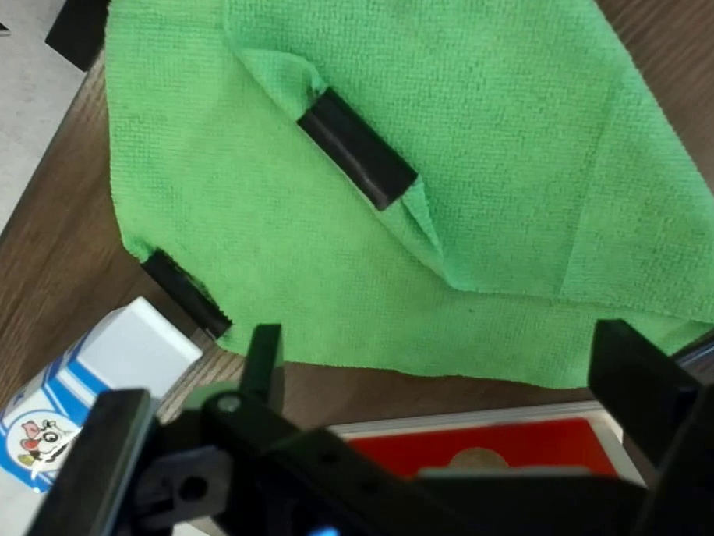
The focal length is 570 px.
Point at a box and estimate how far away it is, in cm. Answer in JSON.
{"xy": [133, 353], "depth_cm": 24.5}
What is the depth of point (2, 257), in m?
0.26
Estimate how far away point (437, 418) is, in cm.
28.6
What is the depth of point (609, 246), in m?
0.24
